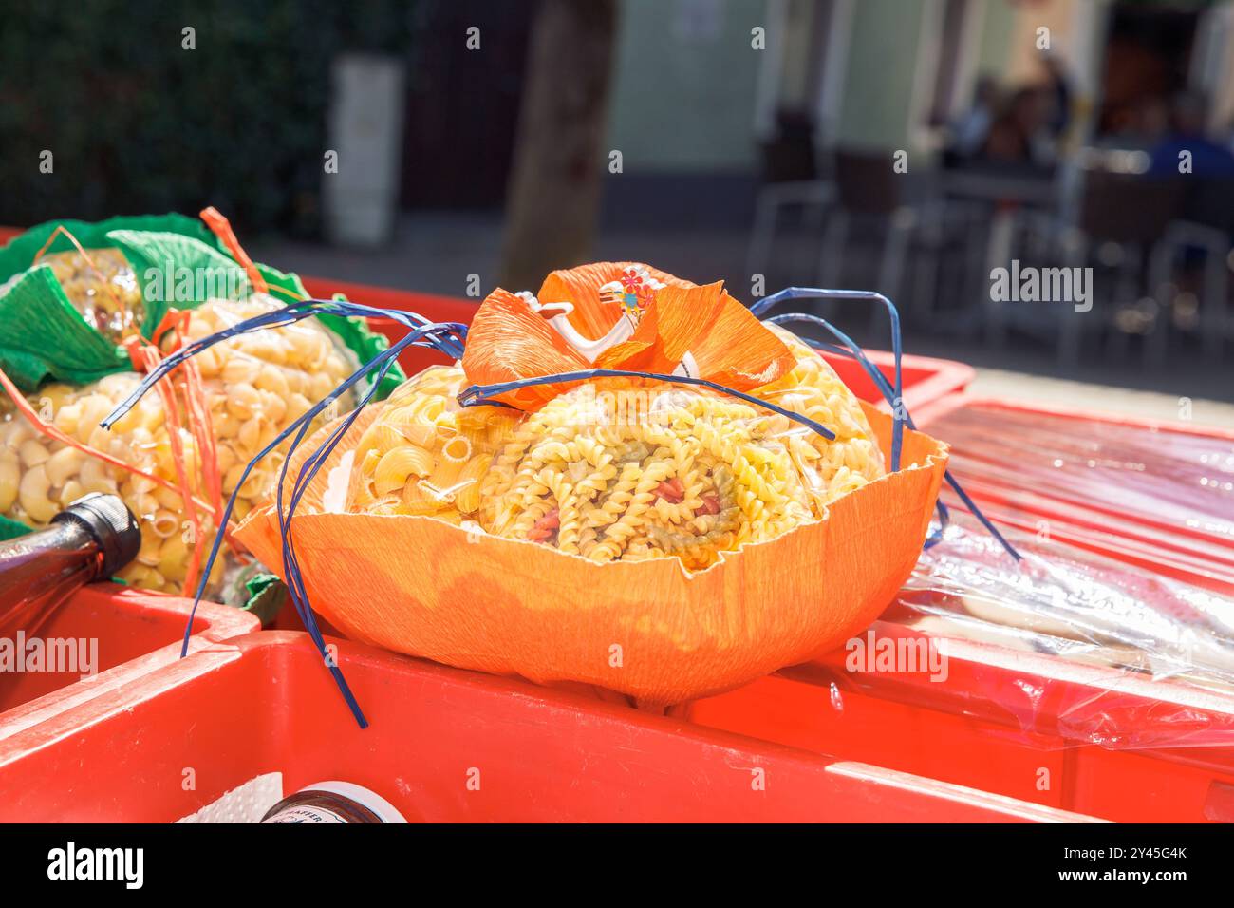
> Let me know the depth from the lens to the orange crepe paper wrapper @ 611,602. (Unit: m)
From the lens, the orange crepe paper wrapper @ 611,602 is about 0.713 m away.
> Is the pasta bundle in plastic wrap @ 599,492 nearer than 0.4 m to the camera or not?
No.
